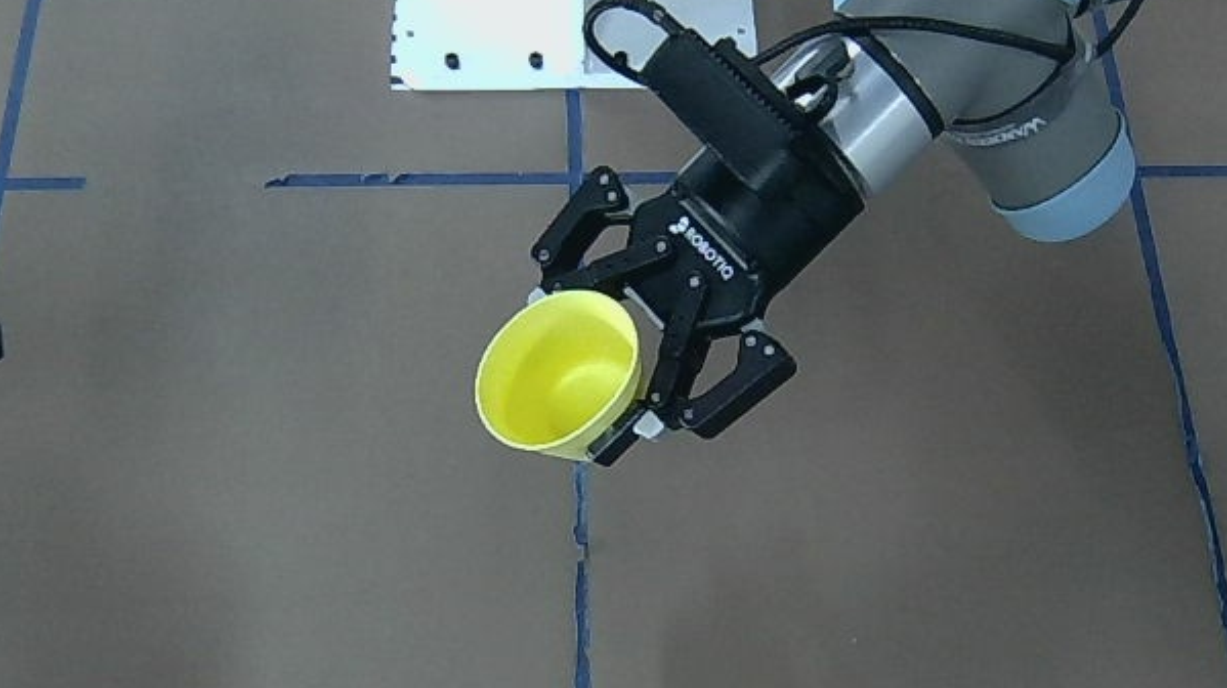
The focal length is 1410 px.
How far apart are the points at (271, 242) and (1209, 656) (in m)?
0.672
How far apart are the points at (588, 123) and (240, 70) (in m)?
0.255
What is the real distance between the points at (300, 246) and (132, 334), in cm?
12.5
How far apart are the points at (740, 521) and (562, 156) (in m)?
0.311
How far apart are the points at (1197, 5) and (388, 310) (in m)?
0.660
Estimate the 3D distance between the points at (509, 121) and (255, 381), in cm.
26.8
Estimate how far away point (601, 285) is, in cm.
67.3
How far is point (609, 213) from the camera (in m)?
0.702
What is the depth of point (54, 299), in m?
0.933
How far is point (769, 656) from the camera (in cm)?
85.4
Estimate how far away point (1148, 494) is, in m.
0.916
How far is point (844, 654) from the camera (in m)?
0.857
